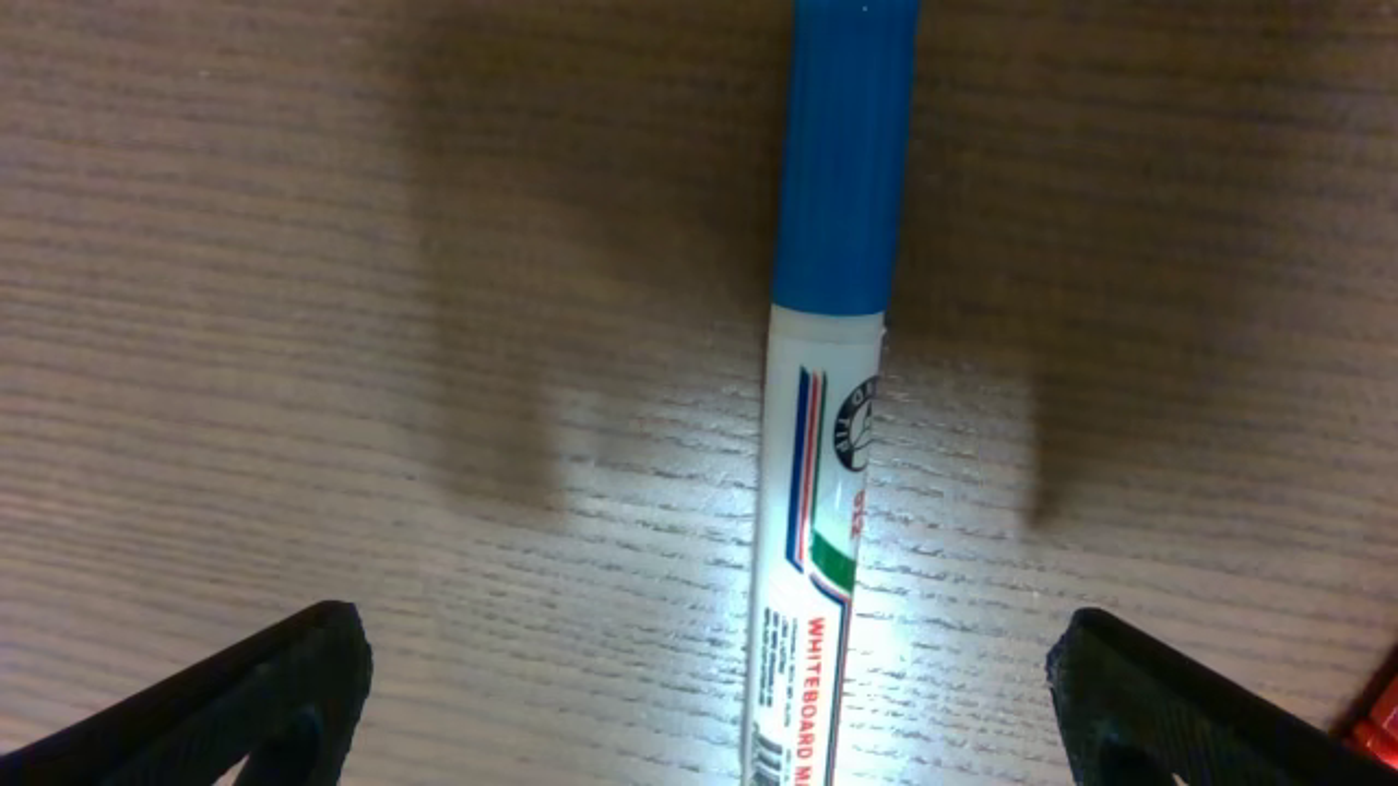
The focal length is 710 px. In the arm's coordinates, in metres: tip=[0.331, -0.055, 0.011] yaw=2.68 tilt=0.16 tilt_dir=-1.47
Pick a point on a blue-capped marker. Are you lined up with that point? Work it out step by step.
Blue-capped marker: pixel (852, 64)
Spot straight below the gripper: (711, 558)
Error right in the picture ≈ 0.016 m
Error up in the picture ≈ 0.072 m
Picture right, in the arm's axes = (cos(yaw), sin(yaw)) = (cos(2.68), sin(2.68)) = (-0.895, 0.445)
Picture up, in the arm's axes = (-sin(yaw), cos(yaw)) = (-0.445, -0.895)
Move = error right * picture right + error up * picture up = 0.016 * (-0.895, 0.445) + 0.072 * (-0.445, -0.895) = (-0.046, -0.057) m
Target = tip + move = (0.331, -0.055) + (-0.046, -0.057) = (0.285, -0.112) m
Length of the move = sqrt((-0.046)^2 + (-0.057)^2) = 0.073 m
Lined up (within 0.02 m)? 0.073 >= 0.02, so no
